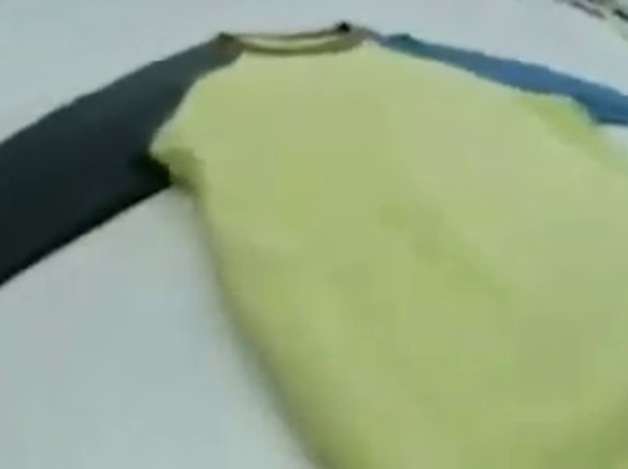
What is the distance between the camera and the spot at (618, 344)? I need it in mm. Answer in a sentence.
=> From the look of it, the spot at (618, 344) is 174 mm from the camera.
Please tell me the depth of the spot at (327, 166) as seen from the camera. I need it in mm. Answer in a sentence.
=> The image puts the spot at (327, 166) at a depth of 245 mm.
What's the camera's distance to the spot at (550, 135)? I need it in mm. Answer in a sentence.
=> The estimated depth of the spot at (550, 135) from the camera is 325 mm.
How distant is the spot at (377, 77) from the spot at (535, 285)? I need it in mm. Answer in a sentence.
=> The segment joining the spot at (535, 285) and the spot at (377, 77) has a length of 219 mm.
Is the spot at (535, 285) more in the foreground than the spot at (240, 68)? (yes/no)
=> Yes
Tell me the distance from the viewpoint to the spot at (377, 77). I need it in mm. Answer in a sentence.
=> The camera sees the spot at (377, 77) at a depth of 348 mm.
